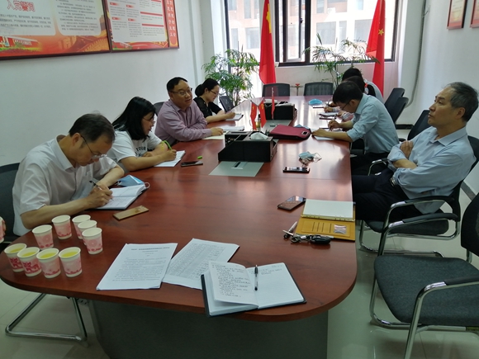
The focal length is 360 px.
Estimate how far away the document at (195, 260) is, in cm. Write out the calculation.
Edges: (162, 281), (238, 246)
Real span across the view ≈ 31.1 cm
Apparent span = sqrt((238 - 162)^2 + (281 - 246)^2) = 84 px
Distance = focal length * real span / apparent span = 360 * 31.1 / 84 = 133.3 cm
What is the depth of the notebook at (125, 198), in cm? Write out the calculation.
Edges: (97, 208), (148, 185)
Real span across the view ≈ 30.3 cm
Apparent span = sqrt((148 - 97)^2 + (208 - 185)^2) = 56 px
Distance = focal length * real span / apparent span = 360 * 30.3 / 56 = 194.8 cm
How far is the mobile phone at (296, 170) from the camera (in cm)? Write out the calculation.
Edges: (283, 169), (309, 170)
Real span across the view ≈ 16.4 cm
Apparent span = sqrt((309 - 283)^2 + (170 - 169)^2) = 26 px
Distance = focal length * real span / apparent span = 360 * 16.4 / 26 = 227.1 cm
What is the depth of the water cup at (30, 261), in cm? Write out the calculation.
Edges: (29, 247), (29, 276)
Real span across the view ≈ 10.7 cm
Apparent span = 276 - 247 = 29 px
Distance = focal length * real span / apparent span = 360 * 10.7 / 29 = 132.8 cm
